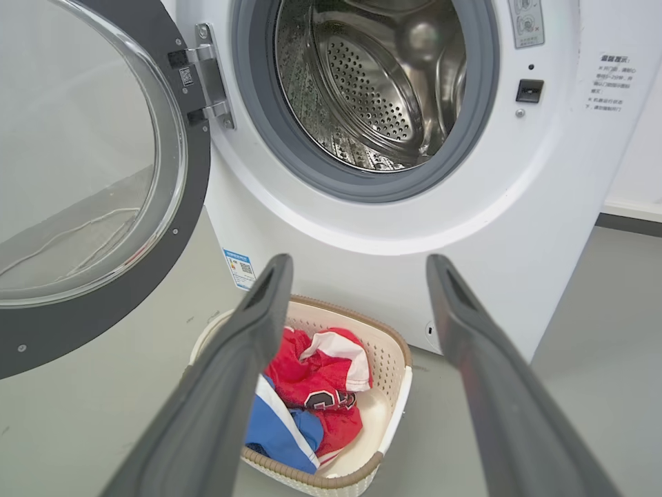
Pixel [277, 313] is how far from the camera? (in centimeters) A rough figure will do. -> Estimated at 9 cm.
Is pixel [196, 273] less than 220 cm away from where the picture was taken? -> Yes
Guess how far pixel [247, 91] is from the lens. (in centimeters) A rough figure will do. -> 49 cm.
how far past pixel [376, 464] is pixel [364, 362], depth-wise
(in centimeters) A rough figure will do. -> 17 cm farther.
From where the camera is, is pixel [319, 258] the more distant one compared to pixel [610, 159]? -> Yes
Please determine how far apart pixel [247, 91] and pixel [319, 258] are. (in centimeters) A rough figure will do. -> Around 28 cm.
